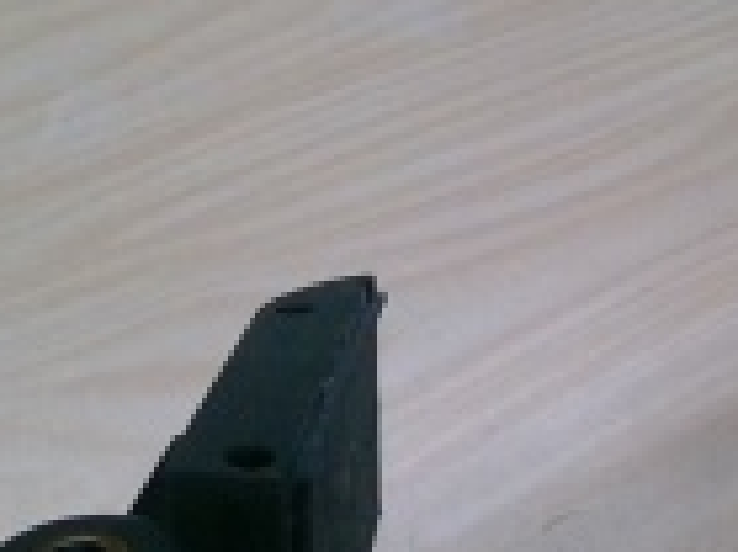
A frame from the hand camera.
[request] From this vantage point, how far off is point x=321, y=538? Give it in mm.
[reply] Approximately 86 millimetres
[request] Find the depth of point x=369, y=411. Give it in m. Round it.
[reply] Approximately 0.12 metres
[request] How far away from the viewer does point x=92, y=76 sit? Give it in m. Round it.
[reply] Approximately 0.32 metres
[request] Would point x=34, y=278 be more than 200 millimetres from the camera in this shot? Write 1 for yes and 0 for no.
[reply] 1
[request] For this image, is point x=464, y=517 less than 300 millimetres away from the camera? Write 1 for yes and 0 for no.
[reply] 1
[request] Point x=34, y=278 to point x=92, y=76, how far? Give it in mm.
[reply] Approximately 71 millimetres
